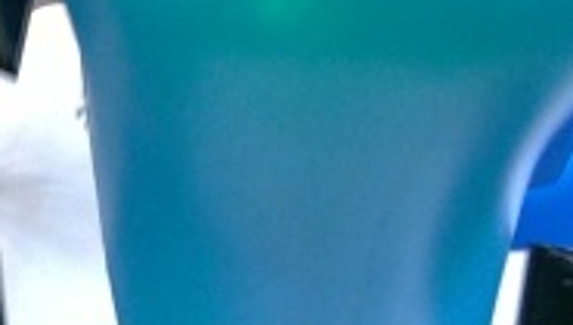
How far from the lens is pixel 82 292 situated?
12.49 inches

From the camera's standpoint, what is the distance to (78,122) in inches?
16.67

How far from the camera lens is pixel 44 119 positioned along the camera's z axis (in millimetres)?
423

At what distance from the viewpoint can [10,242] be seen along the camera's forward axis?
0.340 metres

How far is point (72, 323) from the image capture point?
30.3 cm

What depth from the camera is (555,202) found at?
1.071 ft

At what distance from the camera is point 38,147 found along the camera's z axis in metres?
0.401
